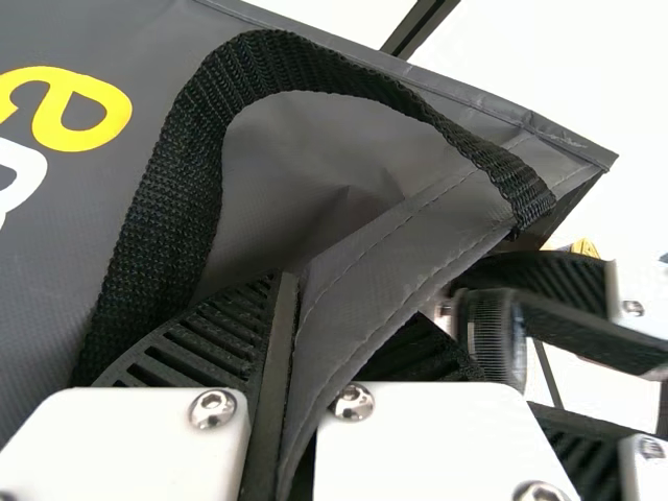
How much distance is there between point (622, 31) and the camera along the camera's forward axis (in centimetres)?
46.4

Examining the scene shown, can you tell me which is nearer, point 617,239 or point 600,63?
point 600,63

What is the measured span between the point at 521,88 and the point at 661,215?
1.039 feet

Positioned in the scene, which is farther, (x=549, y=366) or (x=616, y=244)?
(x=616, y=244)

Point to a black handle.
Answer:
(157,209)

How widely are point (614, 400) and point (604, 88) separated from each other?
1.410 feet

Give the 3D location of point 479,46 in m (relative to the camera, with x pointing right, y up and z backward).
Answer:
(0.157, 0.214, -0.436)

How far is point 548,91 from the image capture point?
0.551 meters

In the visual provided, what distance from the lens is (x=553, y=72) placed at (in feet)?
1.686

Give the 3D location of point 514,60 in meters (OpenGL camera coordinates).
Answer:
(0.210, 0.215, -0.471)

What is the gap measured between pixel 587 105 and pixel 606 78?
62mm

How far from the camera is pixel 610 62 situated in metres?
0.518

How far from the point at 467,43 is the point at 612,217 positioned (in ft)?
1.447

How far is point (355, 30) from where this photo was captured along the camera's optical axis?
1.237ft

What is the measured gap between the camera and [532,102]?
57.4 centimetres

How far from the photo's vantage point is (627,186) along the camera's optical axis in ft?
2.168

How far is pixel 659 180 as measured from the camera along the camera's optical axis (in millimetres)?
625

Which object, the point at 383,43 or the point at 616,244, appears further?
the point at 616,244
